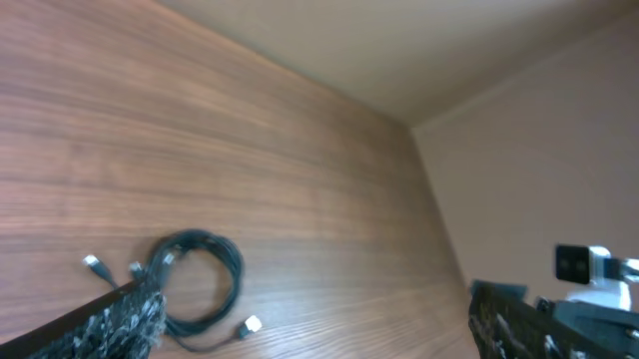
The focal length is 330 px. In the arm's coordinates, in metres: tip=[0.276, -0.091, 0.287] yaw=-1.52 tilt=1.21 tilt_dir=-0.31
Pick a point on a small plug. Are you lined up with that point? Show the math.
Small plug: pixel (252, 325)
Spot straight below the gripper: below the image
Offset right in the image ~ 0.173 m
Offset up in the image ~ 0.056 m
Image right, in the arm's axes = (cos(yaw), sin(yaw)) = (cos(-1.52), sin(-1.52)) = (0.051, -0.999)
Image up, in the arm's axes = (-sin(yaw), cos(yaw)) = (0.999, 0.051)
Move = offset right * image right + offset up * image up = 0.173 * (0.051, -0.999) + 0.056 * (0.999, 0.051) = (0.065, -0.170) m
New position = tip + move = (0.276, -0.091) + (0.065, -0.170) = (0.341, -0.261) m
Length of the move = sqrt(0.065**2 + (-0.170)**2) = 0.182 m
Lined up (within 0.02 m)? 0.182 >= 0.02, so no
